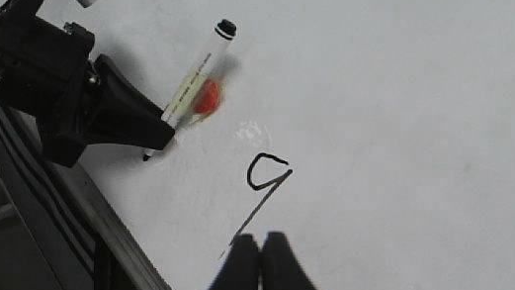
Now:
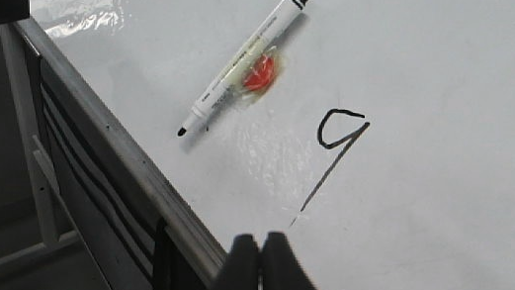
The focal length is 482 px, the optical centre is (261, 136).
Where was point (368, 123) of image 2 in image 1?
[291, 170]
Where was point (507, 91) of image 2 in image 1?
[405, 158]
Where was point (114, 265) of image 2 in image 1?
[55, 252]
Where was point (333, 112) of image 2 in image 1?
[262, 156]
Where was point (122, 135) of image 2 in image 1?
hidden
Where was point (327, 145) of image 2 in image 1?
[255, 186]
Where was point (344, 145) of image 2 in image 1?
[269, 189]
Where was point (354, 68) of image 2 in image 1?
[282, 117]
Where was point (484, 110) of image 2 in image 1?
[386, 172]
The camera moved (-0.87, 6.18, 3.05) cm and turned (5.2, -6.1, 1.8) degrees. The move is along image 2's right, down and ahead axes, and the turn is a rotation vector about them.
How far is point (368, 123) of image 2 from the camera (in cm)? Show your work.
Same point in image 1: (291, 170)
Lens distortion: small
With the camera's turn undone = (291, 170) rotated by (-5.2, 6.1, -1.8) degrees = (345, 213)
Parallax in y = 213 − 123 = 90 px
Pixels from centre = 213 − 136 = 77 px
Depth = (focal length × move down − pixels from centre × move ahead) ÷ parallax = (482 × 6.18 − 77 × 3.05) ÷ 90 = (2978.76 − 234.85) ÷ 90 = 2743.91 ÷ 90 = 30.5 cm
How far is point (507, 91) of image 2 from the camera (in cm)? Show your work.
Same point in image 1: (405, 158)
Lens distortion: small
With the camera's turn undone = (405, 158) rotated by (-5.2, 6.1, -1.8) degrees = (466, 198)
Parallax in y = 198 − 91 = 107 px
Pixels from centre = 198 − 136 = 62 px
Depth = (focal length × move down − pixels from centre × move ahead) ÷ parallax = (482 × 6.18 − 62 × 3.05) ÷ 107 = (2978.76 − 189.1) ÷ 107 = 2789.66 ÷ 107 = 26.1 cm
